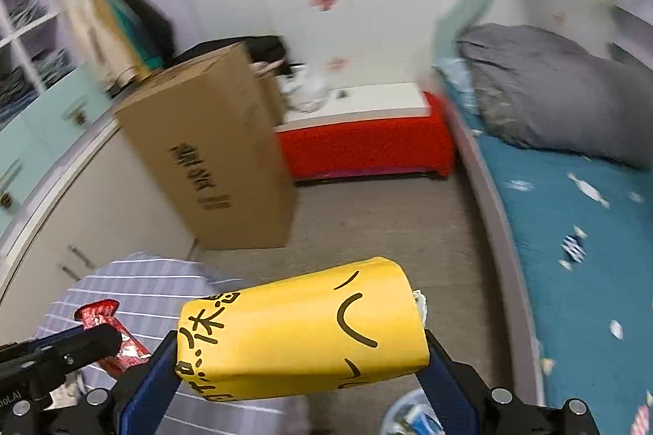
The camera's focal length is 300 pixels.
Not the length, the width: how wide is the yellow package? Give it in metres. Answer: approximately 0.043 meters
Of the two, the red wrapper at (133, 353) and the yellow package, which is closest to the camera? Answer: the yellow package
